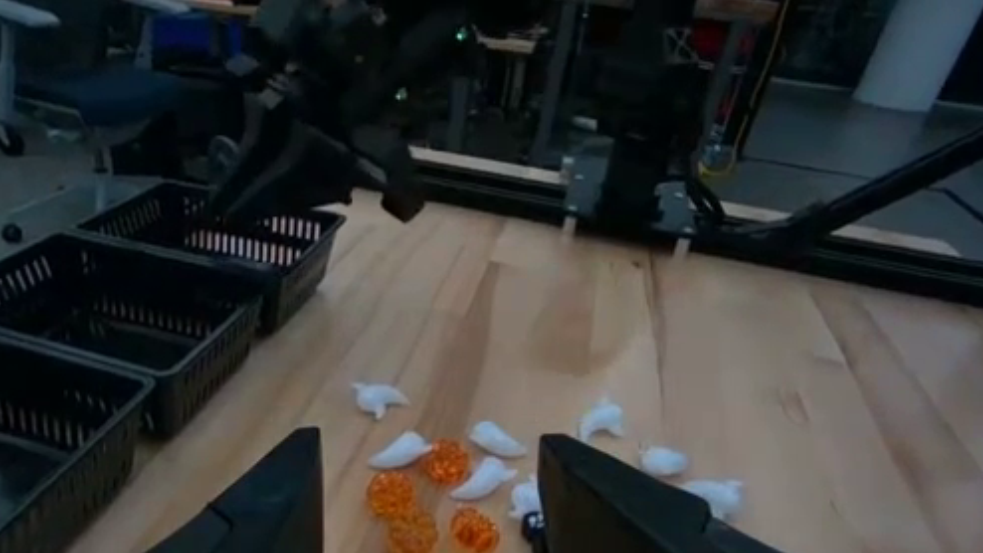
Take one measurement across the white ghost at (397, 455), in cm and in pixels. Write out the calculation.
Actual size ≈ 2.8 cm
Opposite edges: (380, 469), (421, 438)
Apparent size = √((421 - 380)² + (469 - 438)²) = 51 px
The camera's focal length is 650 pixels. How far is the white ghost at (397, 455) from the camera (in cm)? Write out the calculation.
Depth = focal length · actual size / apparent size = 650 · 2.8 / 51 = 35.7 cm
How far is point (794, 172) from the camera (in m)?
3.467
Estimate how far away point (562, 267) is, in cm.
55.0
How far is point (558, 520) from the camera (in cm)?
9.8
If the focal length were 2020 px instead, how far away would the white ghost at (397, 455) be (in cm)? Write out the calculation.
Depth = focal length · actual size / apparent size = 2020 · 2.8 / 51 = 110.9 cm
